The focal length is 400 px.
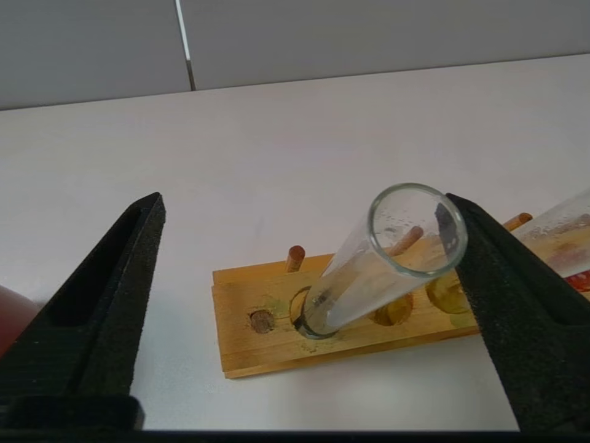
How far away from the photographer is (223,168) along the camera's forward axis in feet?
0.961

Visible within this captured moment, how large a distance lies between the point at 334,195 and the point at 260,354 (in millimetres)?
159

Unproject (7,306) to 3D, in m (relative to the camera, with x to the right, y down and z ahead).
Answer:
(-0.132, 0.039, 0.172)

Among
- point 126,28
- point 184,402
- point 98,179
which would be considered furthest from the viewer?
point 98,179

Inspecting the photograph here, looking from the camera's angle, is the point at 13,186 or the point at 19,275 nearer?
the point at 19,275

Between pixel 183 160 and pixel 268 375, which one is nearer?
pixel 268 375

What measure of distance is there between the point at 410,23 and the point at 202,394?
29.7cm

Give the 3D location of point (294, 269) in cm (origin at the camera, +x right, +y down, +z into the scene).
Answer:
(-0.1, 2.3, 18.9)

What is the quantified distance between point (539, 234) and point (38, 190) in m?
0.296

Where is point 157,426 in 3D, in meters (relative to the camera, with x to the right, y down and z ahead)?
(-0.078, 0.116, 0.219)

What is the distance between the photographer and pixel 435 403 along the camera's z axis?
0.242 m

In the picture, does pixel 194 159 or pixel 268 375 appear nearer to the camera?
pixel 268 375

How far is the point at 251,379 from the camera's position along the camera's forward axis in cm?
23.6

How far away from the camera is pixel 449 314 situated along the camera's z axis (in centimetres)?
17.4

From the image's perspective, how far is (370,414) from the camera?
0.236 meters

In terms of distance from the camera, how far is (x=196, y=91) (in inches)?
12.60

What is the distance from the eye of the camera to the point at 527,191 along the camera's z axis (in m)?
0.312

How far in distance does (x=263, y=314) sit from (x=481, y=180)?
0.739 feet

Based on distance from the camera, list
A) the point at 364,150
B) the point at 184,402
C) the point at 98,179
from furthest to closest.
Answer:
the point at 364,150
the point at 98,179
the point at 184,402

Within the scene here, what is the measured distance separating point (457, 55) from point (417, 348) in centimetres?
25.0

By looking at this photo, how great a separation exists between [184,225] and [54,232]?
3.47 inches

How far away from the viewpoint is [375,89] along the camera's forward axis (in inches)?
13.35

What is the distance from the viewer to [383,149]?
1.032ft
